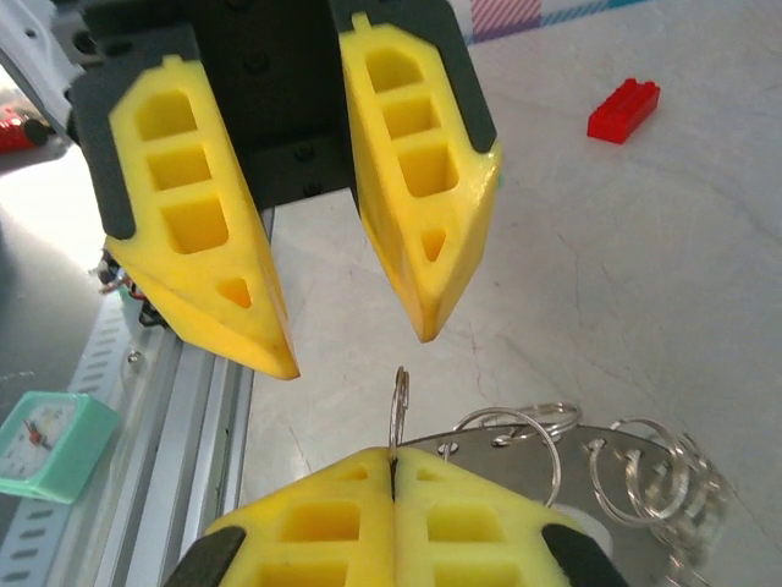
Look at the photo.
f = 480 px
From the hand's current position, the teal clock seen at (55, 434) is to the left.
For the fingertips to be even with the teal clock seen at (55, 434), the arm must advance 0.159 m.
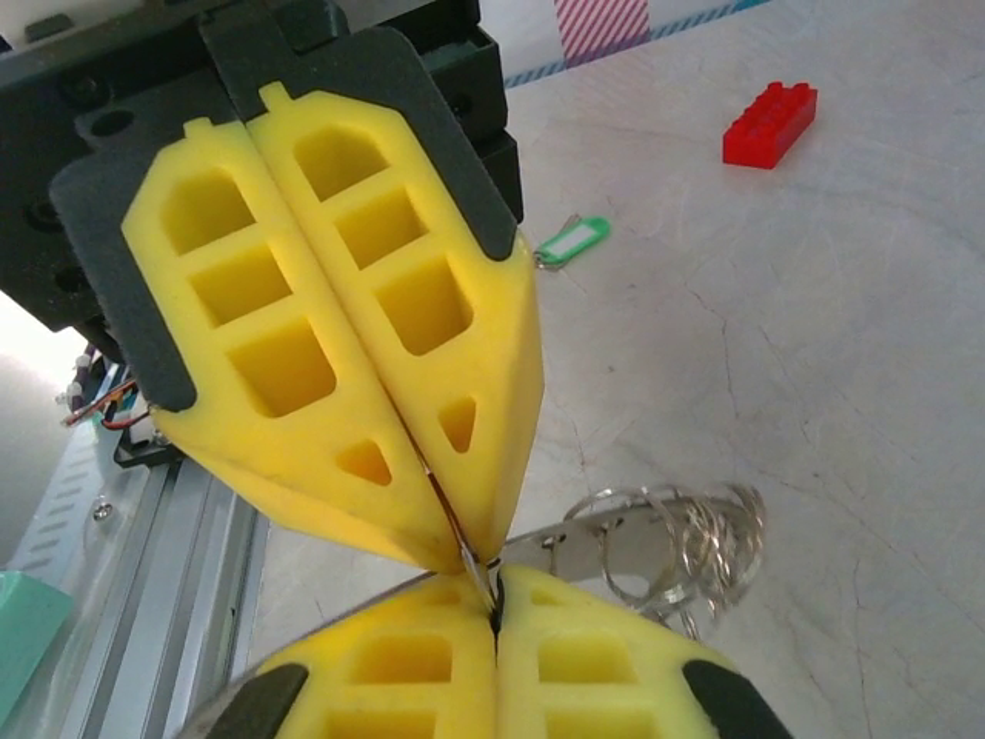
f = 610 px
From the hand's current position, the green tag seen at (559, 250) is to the right.
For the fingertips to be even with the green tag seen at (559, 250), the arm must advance 0.290 m.
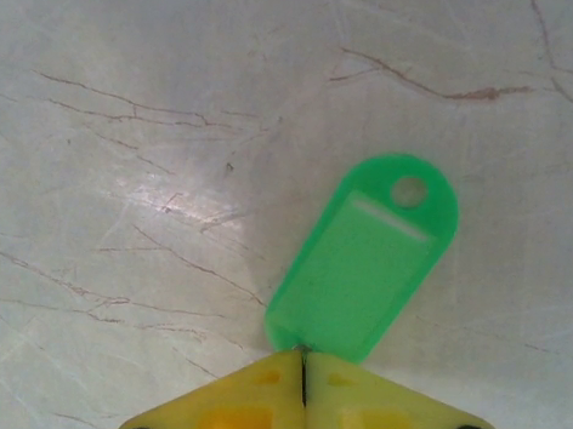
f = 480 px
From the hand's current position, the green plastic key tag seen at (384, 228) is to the right.
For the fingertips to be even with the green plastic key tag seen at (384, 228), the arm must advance 0.007 m.
